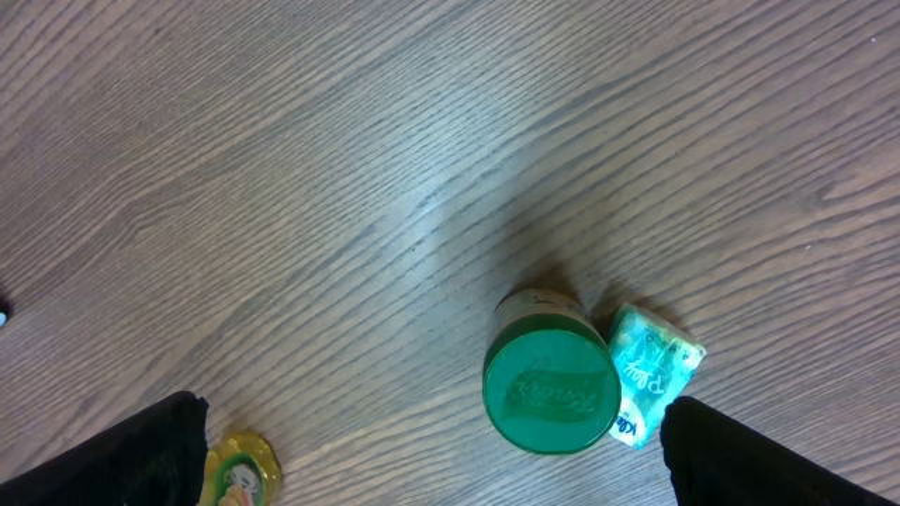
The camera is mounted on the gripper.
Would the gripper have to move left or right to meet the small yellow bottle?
Left.
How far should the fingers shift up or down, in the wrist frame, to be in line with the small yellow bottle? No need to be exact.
Down: 200 millimeters.
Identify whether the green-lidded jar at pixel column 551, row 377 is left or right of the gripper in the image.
Right.
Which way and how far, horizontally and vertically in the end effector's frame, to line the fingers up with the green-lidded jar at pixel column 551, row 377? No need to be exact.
Right: 49 millimeters; down: 72 millimeters.
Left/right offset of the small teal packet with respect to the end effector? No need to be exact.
Right: 122 millimeters.
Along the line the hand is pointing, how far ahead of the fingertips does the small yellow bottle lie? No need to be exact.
144 millimeters.
